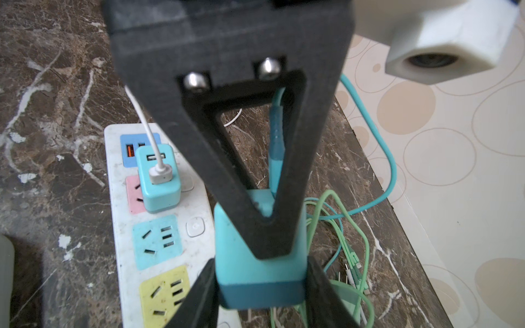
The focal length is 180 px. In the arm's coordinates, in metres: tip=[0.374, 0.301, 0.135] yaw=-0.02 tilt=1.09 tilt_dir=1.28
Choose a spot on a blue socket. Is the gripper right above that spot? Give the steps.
Blue socket: at (156, 241)
Where the gripper would land: (260, 267)
Error right in the image ~ -0.052 m
Error up in the image ~ 0.023 m
Image right, in the arm's axes = (cos(yaw), sin(yaw)) = (cos(-0.02), sin(-0.02)) = (1.000, -0.020)
Image up, in the arm's axes = (-sin(yaw), cos(yaw)) = (0.020, 1.000)
Move = error right * image right + error up * image up = -0.052 * (1.000, -0.020) + 0.023 * (0.020, 1.000) = (-0.052, 0.024) m
Goal = tip + move = (0.374, 0.301) + (-0.052, 0.024) = (0.322, 0.325) m
Length of the move = sqrt((-0.052)**2 + 0.024**2) = 0.057 m
Lined up (within 0.02 m)? 0.057 >= 0.02, so no
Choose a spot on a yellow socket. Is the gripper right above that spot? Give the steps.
Yellow socket: at (165, 292)
Where the gripper would land: (260, 267)
Error right in the image ~ -0.038 m
Error up in the image ~ -0.012 m
Image right, in the arm's axes = (cos(yaw), sin(yaw)) = (cos(-0.02), sin(-0.02)) = (1.000, -0.020)
Image up, in the arm's axes = (-sin(yaw), cos(yaw)) = (0.020, 1.000)
Move = error right * image right + error up * image up = -0.038 * (1.000, -0.020) + (-0.012) * (0.020, 1.000) = (-0.038, -0.011) m
Goal = tip + move = (0.374, 0.301) + (-0.038, -0.011) = (0.336, 0.290) m
Length of the move = sqrt((-0.038)**2 + (-0.011)**2) = 0.040 m
Lined up (within 0.02 m)? 0.040 >= 0.02, so no
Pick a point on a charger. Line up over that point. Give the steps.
Charger: at (159, 181)
Where the gripper would land: (260, 267)
Error right in the image ~ -0.060 m
Error up in the image ~ 0.058 m
Image right, in the arm's axes = (cos(yaw), sin(yaw)) = (cos(-0.02), sin(-0.02)) = (1.000, -0.020)
Image up, in the arm's axes = (-sin(yaw), cos(yaw)) = (0.020, 1.000)
Move = error right * image right + error up * image up = -0.060 * (1.000, -0.020) + 0.058 * (0.020, 1.000) = (-0.059, 0.059) m
Goal = tip + move = (0.374, 0.301) + (-0.059, 0.059) = (0.315, 0.360) m
Length of the move = sqrt((-0.059)**2 + 0.059**2) = 0.083 m
Lined up before moving (within 0.02 m)? 0.083 >= 0.02, so no
